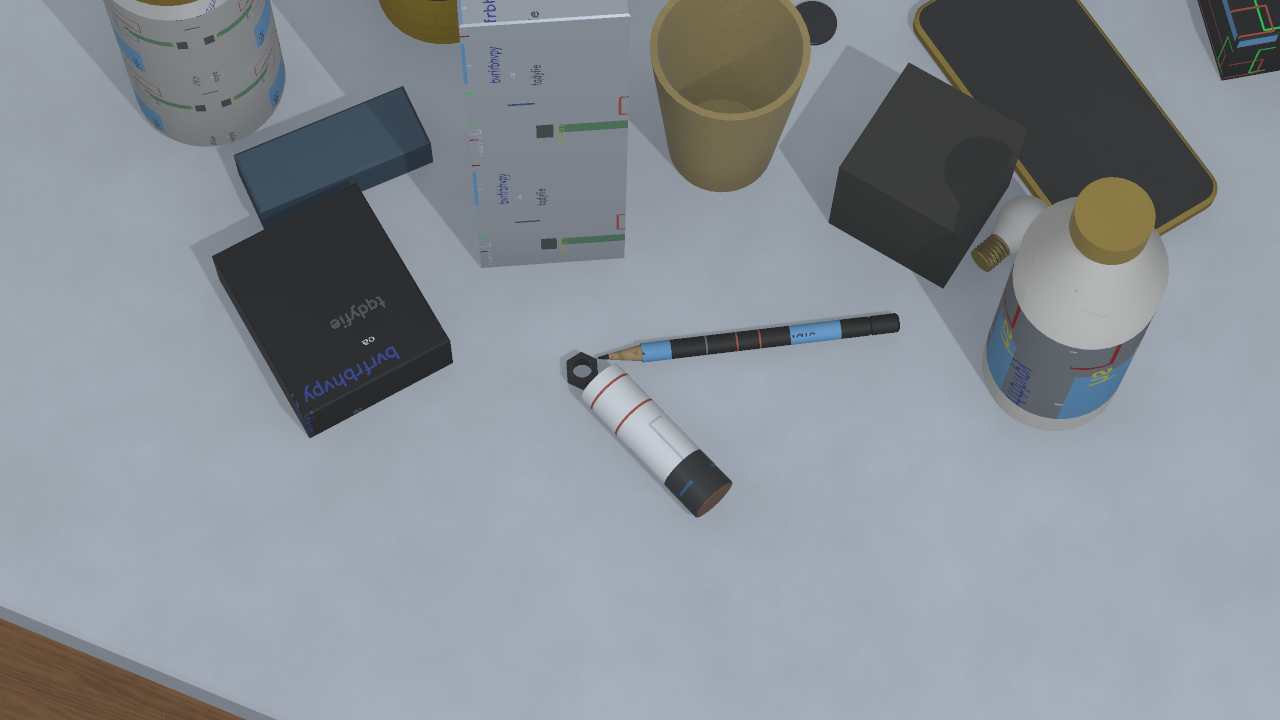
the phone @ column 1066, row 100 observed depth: 1.23 m
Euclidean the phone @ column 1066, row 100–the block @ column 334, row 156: 0.32 m
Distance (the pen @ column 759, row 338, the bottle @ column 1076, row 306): 0.16 m
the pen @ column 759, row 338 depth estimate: 1.19 m
